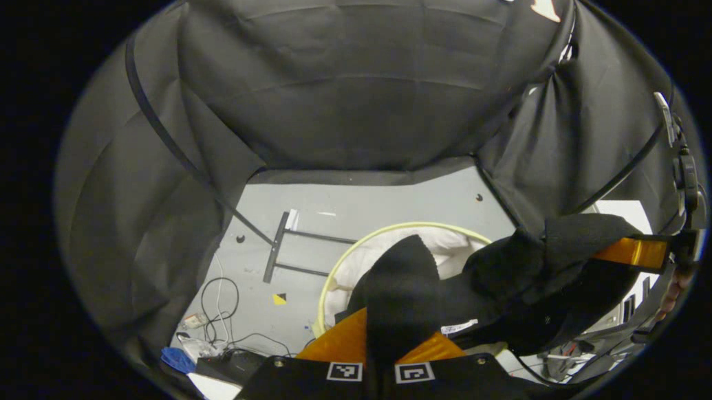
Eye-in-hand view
Less than 80 centimeters from the camera: is that where pixel [393, 194] is? Answer in JSON. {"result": false}
Less than 30 centimeters from the camera: is that where pixel [232, 320] is? Answer in JSON. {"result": false}
Less than 200 centimeters from the camera: is that where pixel [446, 207] is? Answer in JSON. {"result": true}
